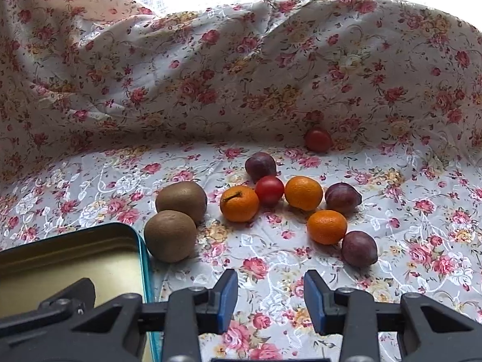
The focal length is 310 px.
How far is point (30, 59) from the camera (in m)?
0.341
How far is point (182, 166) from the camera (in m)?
0.414
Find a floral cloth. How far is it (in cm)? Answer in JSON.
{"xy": [76, 103], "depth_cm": 40.4}
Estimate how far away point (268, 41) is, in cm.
36.9
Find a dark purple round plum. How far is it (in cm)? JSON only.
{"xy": [260, 164], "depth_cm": 37.6}
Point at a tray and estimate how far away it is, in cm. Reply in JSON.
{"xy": [110, 253], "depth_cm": 31.3}
